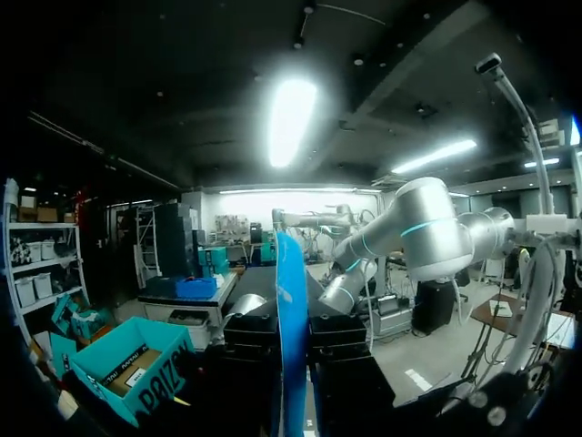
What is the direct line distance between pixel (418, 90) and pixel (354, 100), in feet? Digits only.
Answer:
2.9
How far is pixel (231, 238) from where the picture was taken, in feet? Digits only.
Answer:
13.9
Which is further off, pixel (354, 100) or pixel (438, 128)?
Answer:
pixel (438, 128)
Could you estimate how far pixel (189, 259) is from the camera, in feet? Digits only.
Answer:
5.0
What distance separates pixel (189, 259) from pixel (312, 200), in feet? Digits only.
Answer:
11.3
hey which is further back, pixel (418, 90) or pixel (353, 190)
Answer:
pixel (353, 190)
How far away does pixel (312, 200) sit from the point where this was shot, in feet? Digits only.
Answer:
15.0
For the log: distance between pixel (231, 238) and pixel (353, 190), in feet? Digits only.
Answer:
10.5
